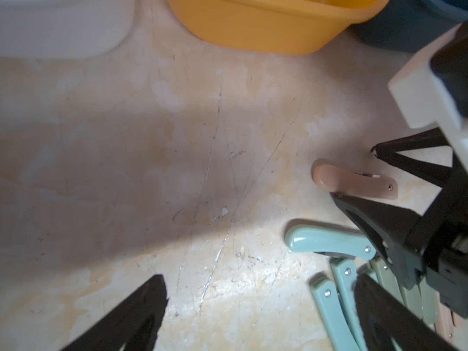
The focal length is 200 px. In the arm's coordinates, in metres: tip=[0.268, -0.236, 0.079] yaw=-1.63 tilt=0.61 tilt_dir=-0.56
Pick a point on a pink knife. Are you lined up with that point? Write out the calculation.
Pink knife: at (349, 181)
Spot straight below the gripper: (230, 244)
Error right in the picture ≈ 0.113 m
Error up in the picture ≈ 0.050 m
Picture right, in the arm's axes = (cos(yaw), sin(yaw)) = (cos(-1.63), sin(-1.63)) = (-0.059, -0.998)
Picture up, in the arm's axes = (-sin(yaw), cos(yaw)) = (0.998, -0.059)
Move = error right × picture right + error up × picture up = 0.113 × (-0.059, -0.998) + 0.050 × (0.998, -0.059) = (0.043, -0.116) m
Goal = tip + move = (0.268, -0.236) + (0.043, -0.116) = (0.311, -0.352) m
Distance to move = √(0.043² + (-0.116)²) = 0.124 m
Lined up (within 0.02 m)? 0.124 ≥ 0.02, so no
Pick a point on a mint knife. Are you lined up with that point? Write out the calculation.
Mint knife: at (327, 242)
Spot straight below the gripper: (230, 244)
Error right in the picture ≈ 0.088 m
Error up in the picture ≈ -0.004 m
Picture right, in the arm's axes = (cos(yaw), sin(yaw)) = (cos(-1.63), sin(-1.63)) = (-0.059, -0.998)
Picture up, in the arm's axes = (-sin(yaw), cos(yaw)) = (0.998, -0.059)
Move = error right × picture right + error up × picture up = 0.088 × (-0.059, -0.998) + (-0.004) × (0.998, -0.059) = (-0.009, -0.088) m
Goal = tip + move = (0.268, -0.236) + (-0.009, -0.088) = (0.259, -0.324) m
Distance to move = √((-0.009)² + (-0.088)²) = 0.088 m
Lined up (within 0.02 m)? 0.088 ≥ 0.02, so no
